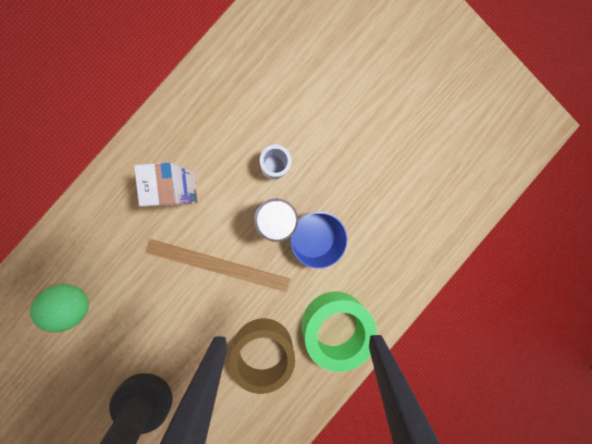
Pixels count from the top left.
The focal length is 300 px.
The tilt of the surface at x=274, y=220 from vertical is 90°.
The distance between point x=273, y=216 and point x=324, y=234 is 16 centimetres.
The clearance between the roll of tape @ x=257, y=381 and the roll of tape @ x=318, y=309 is 2 centimetres.
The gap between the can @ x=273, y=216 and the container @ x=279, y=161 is 3 centimetres.
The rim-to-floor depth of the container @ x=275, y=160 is 7 centimetres.
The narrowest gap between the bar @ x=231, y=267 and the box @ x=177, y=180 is 6 centimetres.
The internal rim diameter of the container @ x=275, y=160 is 3 centimetres.
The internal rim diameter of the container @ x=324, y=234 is 8 centimetres.
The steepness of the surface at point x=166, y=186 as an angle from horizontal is 0°.
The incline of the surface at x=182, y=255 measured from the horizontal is 1°.
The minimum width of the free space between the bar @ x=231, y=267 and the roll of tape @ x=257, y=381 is 5 centimetres.
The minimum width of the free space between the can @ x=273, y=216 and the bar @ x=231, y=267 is 7 centimetres.
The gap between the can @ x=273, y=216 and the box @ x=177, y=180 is 9 centimetres.
